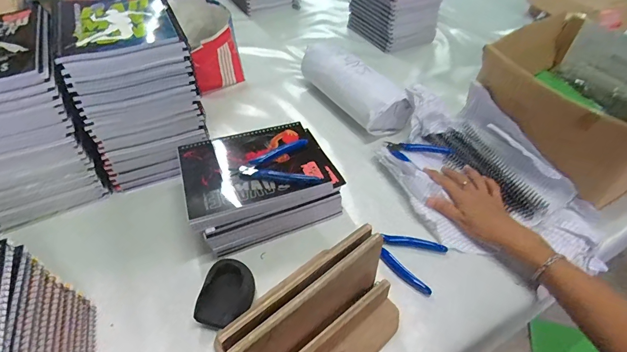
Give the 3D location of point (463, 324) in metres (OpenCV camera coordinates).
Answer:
(0.188, 0.186, 0.446)

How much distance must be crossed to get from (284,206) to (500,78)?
0.397 meters

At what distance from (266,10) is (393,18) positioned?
0.369m

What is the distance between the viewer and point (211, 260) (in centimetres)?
49.8

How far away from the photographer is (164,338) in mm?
429

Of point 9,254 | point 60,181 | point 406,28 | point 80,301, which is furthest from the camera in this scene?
point 406,28

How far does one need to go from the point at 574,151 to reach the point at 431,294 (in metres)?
0.292

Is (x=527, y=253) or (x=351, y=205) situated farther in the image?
(x=351, y=205)

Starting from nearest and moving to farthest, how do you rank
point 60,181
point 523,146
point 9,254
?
point 9,254
point 60,181
point 523,146

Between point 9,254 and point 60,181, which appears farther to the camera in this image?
point 60,181

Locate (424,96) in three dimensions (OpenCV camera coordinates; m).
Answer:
(0.204, -0.146, 0.652)

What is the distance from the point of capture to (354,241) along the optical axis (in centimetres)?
38.9

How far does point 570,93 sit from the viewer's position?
67.4cm

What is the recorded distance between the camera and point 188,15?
80.4cm

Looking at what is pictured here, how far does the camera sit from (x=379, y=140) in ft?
2.160

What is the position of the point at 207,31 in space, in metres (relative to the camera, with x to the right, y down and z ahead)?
(-0.243, -0.333, 0.821)

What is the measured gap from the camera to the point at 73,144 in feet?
1.619

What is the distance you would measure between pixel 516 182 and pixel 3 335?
0.660 meters

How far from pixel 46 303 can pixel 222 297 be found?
0.179 m

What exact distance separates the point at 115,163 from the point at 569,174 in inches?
26.89

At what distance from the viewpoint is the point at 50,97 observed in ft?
1.445

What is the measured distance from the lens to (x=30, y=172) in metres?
0.493

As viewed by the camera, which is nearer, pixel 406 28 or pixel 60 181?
pixel 60 181
